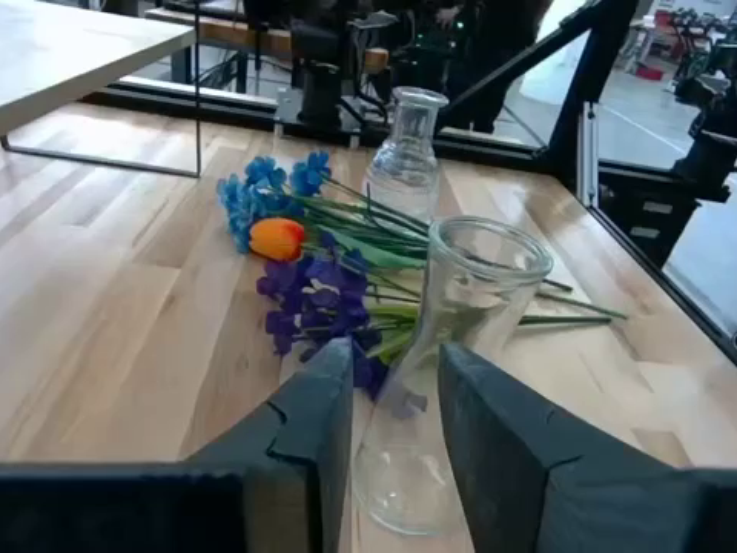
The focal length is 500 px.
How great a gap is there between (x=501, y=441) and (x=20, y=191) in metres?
0.510

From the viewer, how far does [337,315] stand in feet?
1.047

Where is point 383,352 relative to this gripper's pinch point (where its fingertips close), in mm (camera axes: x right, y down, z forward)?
(2, 29, 211)

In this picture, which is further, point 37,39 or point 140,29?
point 140,29

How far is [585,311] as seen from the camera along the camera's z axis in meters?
0.432

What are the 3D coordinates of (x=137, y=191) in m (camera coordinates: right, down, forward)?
(-0.227, -0.084, 0.481)

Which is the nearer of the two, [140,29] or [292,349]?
[292,349]

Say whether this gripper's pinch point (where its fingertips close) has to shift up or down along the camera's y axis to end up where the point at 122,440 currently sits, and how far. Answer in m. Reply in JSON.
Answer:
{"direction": "down", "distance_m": 0.063}

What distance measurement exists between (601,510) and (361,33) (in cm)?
69.8

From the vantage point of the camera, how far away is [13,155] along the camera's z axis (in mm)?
498

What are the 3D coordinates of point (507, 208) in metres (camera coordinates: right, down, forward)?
(0.168, -0.083, 0.606)

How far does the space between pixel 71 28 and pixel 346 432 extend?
40.2 centimetres

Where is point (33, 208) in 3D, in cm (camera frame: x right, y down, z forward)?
(-29.0, -5.9, 42.0)

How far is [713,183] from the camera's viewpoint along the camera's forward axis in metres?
0.786

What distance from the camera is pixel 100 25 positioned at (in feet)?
1.269

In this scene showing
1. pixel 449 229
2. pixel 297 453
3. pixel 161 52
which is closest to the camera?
pixel 297 453

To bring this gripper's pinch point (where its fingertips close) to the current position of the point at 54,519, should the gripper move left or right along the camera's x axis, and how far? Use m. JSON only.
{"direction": "left", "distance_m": 0.030}

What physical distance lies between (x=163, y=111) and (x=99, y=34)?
1.164 ft

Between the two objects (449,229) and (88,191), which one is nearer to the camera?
(449,229)

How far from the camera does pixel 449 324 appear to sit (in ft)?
0.615

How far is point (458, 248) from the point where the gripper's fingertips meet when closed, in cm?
9.2

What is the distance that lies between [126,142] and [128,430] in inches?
17.08

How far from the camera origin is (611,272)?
19.89 inches

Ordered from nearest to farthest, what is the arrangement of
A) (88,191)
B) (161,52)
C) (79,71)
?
1. (79,71)
2. (161,52)
3. (88,191)

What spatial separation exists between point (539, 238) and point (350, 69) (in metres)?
0.338

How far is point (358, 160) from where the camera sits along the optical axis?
0.666m

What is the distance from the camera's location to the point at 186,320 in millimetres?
334
